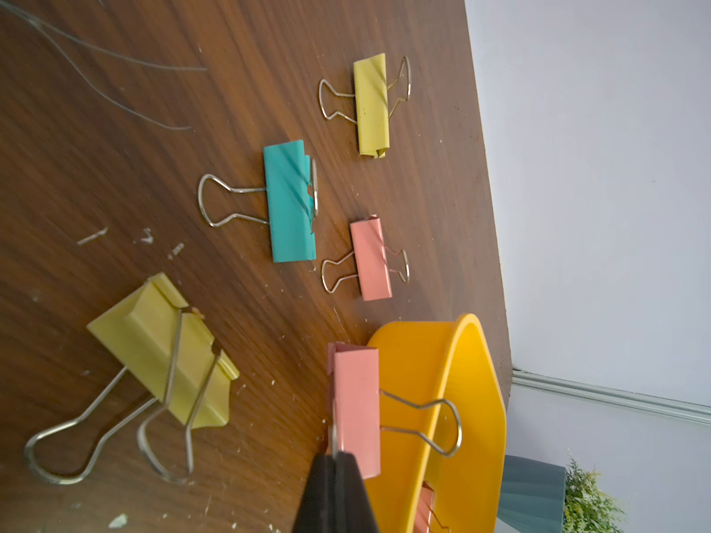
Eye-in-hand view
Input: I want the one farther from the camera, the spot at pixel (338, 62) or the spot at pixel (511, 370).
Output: The spot at pixel (511, 370)
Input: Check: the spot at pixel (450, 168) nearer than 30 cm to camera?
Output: No
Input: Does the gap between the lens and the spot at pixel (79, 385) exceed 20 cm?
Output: No
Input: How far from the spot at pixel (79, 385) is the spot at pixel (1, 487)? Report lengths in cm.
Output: Roughly 2.8 cm
